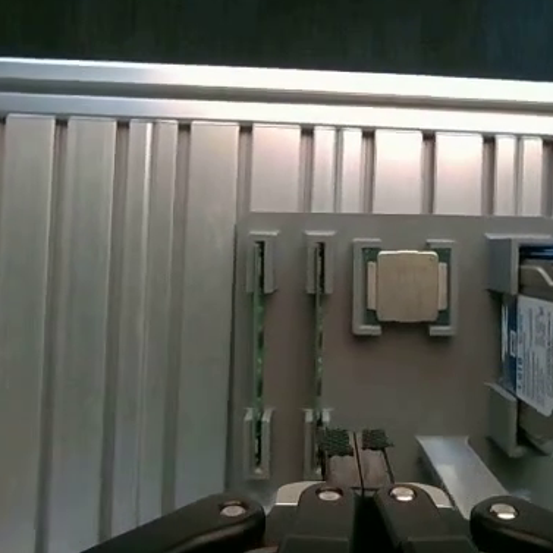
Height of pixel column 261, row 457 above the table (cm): 2.3
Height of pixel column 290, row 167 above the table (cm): 0.0
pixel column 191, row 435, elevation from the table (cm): 0.0
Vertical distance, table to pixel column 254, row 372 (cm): 2.3
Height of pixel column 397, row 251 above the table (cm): 2.2
